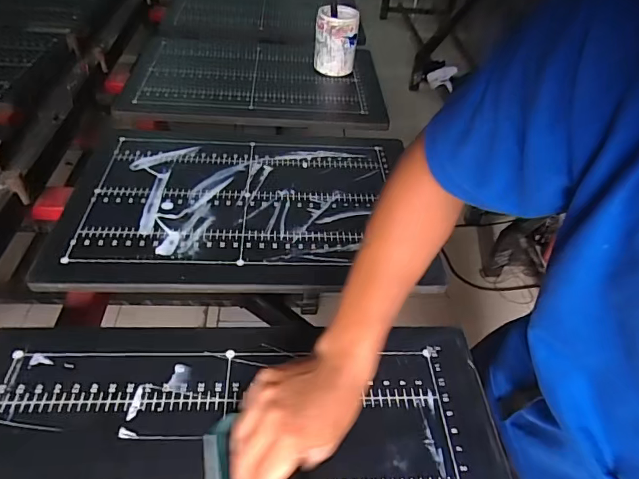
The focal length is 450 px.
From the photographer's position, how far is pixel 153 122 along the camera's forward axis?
3.281 feet

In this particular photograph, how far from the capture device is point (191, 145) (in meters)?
0.90

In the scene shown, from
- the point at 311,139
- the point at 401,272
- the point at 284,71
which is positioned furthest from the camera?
the point at 284,71

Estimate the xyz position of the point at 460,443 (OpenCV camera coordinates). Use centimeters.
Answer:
(15.8, 22.9, 50.8)

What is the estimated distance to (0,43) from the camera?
1144 mm

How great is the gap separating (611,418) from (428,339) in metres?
0.24

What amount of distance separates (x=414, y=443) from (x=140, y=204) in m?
0.57

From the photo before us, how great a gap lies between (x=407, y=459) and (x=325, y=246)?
0.34 metres

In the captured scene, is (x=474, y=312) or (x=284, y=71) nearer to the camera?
(x=284, y=71)

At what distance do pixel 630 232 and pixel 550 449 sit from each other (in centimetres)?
31.5

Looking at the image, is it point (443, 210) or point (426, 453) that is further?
point (426, 453)

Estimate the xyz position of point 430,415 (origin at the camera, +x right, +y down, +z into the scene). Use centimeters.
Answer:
(12.9, 20.5, 52.9)

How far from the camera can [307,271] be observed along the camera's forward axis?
2.247ft

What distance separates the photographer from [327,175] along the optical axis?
0.86 metres

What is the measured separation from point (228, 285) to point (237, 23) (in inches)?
43.14

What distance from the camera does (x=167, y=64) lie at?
118.2cm

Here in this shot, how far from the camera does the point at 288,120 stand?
1018mm

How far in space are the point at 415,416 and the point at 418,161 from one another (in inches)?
11.62

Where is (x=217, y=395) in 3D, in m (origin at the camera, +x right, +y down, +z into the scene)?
(-0.118, 0.181, 0.526)

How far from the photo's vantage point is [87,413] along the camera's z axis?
0.50 meters

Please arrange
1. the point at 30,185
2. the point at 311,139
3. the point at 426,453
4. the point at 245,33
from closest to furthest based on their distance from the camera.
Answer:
the point at 426,453
the point at 30,185
the point at 311,139
the point at 245,33

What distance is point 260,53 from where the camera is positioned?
129.4 centimetres

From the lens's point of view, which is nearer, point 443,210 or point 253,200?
point 443,210
